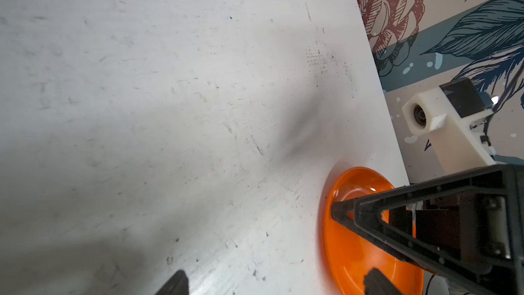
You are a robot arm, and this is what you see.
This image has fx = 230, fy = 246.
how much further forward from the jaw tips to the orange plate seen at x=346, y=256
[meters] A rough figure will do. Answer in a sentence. The along-axis distance from the fingertips to the orange plate works out to 0.10 m.
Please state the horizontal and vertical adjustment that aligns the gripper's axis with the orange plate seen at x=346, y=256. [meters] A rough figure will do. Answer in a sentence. To line the gripper up with the orange plate seen at x=346, y=256 in its own frame, it should move 0.07 m right and 0.11 m down.
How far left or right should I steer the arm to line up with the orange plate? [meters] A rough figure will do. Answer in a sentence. To be in line with the orange plate, the fingertips should slide 0.07 m right.
